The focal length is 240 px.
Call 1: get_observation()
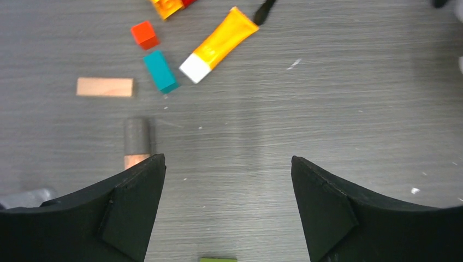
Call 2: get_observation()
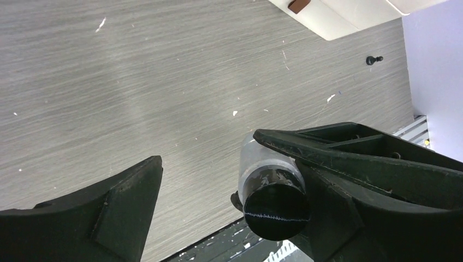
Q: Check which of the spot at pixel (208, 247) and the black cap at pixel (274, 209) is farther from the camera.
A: the spot at pixel (208, 247)
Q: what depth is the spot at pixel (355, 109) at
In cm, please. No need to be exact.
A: 55 cm
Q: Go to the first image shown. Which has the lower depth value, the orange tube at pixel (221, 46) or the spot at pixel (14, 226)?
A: the spot at pixel (14, 226)
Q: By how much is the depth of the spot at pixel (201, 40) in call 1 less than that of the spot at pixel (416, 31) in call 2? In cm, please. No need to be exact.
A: 27 cm
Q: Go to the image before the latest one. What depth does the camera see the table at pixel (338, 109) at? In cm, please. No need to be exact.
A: 33 cm
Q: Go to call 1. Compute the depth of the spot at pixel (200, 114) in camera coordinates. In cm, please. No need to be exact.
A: 33 cm
